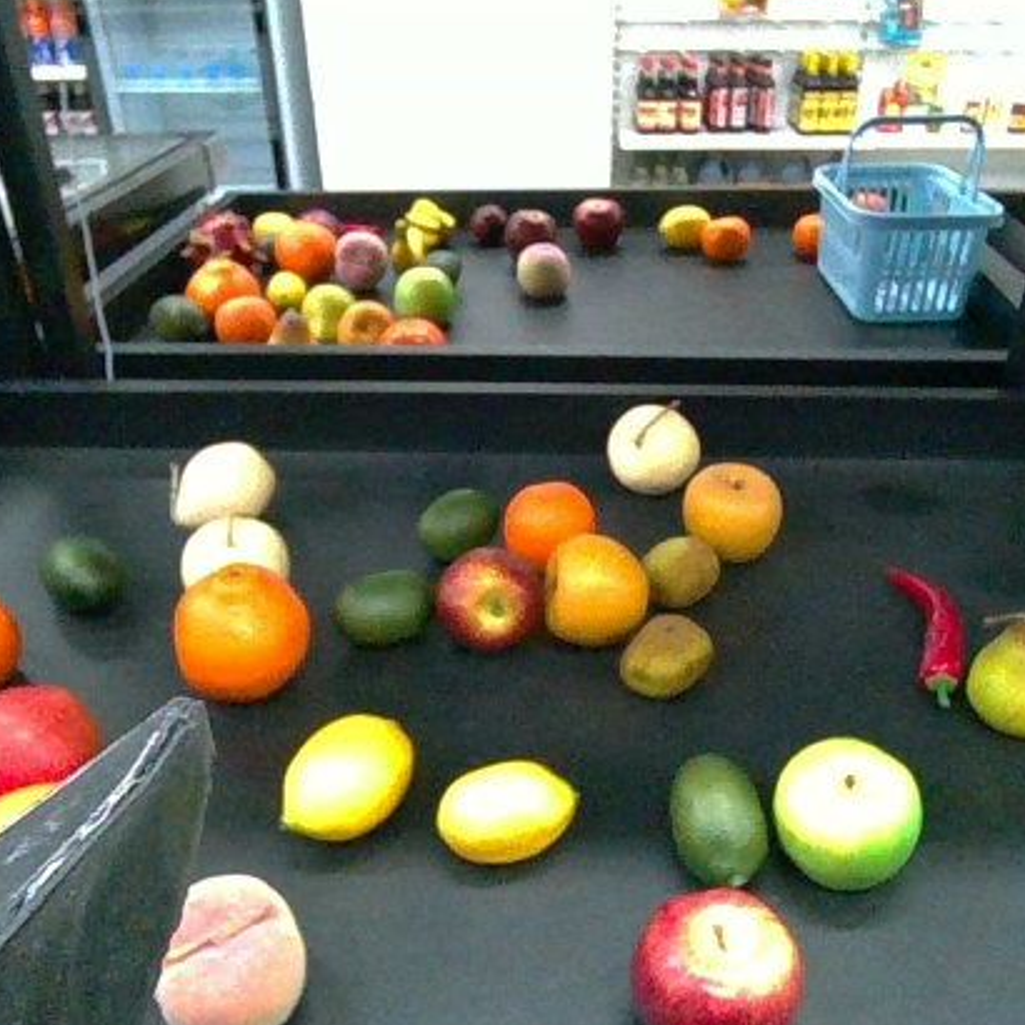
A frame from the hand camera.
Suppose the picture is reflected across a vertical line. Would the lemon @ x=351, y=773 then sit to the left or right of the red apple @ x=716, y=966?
right
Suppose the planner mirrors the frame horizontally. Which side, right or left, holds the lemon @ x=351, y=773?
right
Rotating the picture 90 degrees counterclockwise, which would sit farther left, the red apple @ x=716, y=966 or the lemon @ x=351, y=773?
the lemon
